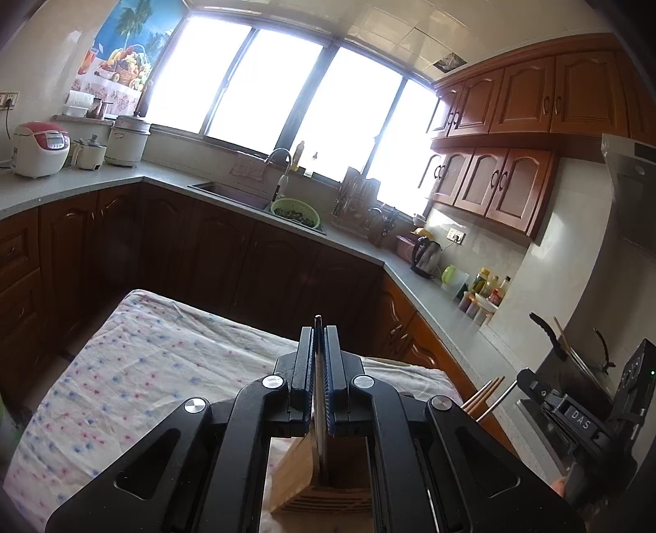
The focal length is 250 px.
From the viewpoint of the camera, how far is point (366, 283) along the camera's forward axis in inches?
55.17

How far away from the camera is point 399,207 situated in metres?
2.02

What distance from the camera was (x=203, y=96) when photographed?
1.56 m

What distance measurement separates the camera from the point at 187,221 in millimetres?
1196

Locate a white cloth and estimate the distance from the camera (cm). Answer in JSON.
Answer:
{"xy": [135, 369], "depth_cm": 27.8}

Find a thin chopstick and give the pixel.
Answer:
(317,427)

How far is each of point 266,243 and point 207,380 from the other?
1.00m

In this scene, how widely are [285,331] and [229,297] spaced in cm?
39.0

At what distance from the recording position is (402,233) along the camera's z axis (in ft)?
6.00

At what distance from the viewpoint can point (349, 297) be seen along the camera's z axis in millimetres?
1424

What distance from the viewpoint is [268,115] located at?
1.70 meters

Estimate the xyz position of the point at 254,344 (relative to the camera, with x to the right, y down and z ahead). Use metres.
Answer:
(-0.114, 0.141, 0.450)

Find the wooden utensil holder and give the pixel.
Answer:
[323,480]

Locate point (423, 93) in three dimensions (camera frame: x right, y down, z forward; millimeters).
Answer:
(940, -1533, 1673)

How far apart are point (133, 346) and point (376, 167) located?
2.02 m

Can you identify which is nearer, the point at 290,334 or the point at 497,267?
the point at 497,267

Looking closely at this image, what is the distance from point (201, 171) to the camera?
1.62 m

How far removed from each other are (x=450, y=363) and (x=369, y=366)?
1.172 ft

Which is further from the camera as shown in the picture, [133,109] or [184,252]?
[133,109]
